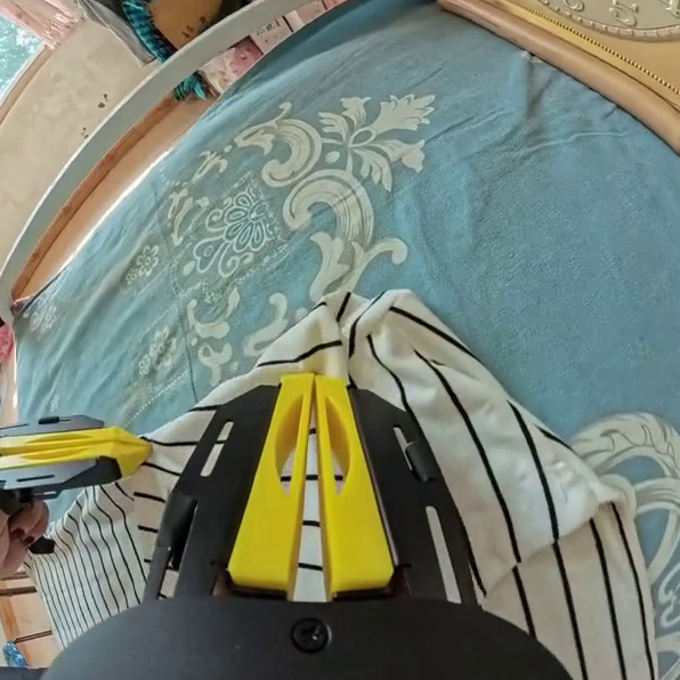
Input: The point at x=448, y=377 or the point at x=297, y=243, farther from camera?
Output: The point at x=297, y=243
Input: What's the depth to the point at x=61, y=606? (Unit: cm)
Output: About 20.2 centimetres
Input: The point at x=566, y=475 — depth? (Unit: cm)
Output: About 11.6 centimetres
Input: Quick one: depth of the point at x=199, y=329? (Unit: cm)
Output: About 22.3 centimetres
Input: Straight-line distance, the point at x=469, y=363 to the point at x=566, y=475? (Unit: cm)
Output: About 7.0 centimetres
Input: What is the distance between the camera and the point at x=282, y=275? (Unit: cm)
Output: About 21.2 centimetres
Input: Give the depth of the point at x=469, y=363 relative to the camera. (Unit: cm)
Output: About 14.8 centimetres
